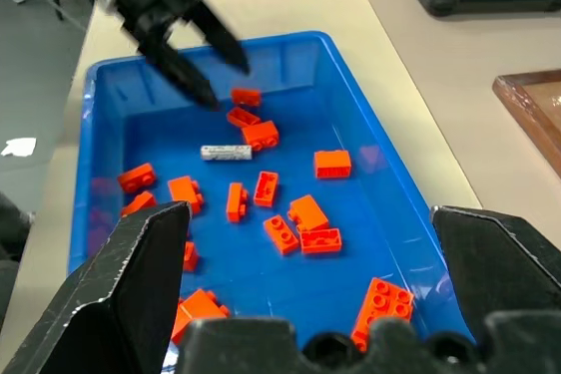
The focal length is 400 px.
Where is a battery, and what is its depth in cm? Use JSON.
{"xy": [240, 152], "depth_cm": 35.1}
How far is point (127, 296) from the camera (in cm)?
6.2
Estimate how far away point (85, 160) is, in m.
0.293
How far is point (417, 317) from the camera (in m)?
0.266
